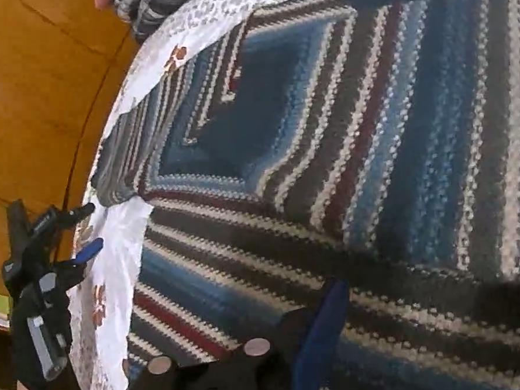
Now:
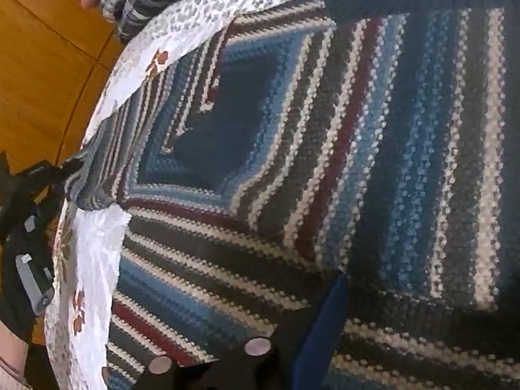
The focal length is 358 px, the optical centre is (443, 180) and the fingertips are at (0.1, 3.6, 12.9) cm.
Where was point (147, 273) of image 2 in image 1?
[169, 262]
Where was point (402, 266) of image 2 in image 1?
[430, 240]
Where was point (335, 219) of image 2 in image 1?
[362, 197]
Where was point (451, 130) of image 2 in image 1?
[475, 108]
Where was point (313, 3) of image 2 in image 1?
out of view
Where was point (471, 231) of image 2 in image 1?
[498, 204]
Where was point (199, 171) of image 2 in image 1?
[223, 159]
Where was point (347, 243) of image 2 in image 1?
[374, 220]
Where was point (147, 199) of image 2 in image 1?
[170, 189]
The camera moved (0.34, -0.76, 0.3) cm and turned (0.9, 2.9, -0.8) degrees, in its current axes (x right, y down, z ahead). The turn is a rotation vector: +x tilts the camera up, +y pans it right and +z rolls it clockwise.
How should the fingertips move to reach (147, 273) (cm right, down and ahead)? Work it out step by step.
Match in image 1: (169, 262)
Lens distortion: too large to triangulate
Estimated depth ≈ 19.7 cm
Right of the camera ≈ -22.6 cm
Down from the camera ≈ 7.1 cm
From the fingertips = (right, down, depth) - fingertips = (-22.6, 7.1, 19.7) - (0.1, 3.6, 12.9) = (-22.7, 3.5, 6.8) cm
Between the fingers? no
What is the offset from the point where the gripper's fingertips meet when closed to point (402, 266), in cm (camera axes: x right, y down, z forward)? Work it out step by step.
Match in image 1: (430, 240)
Lens distortion: too large to triangulate
Estimated depth ≈ 13.7 cm
Right of the camera = (x - centre x) × depth / focal length = (402 - 443) × 13.7 / 358 = -1.6 cm
Down from the camera = (y - centre y) × depth / focal length = (266 - 180) × 13.7 / 358 = 3.3 cm
From the fingertips = (right, down, depth) - fingertips = (-1.6, 3.3, 13.7) - (0.1, 3.6, 12.9) = (-1.7, -0.3, 0.8) cm
Between the fingers? maybe
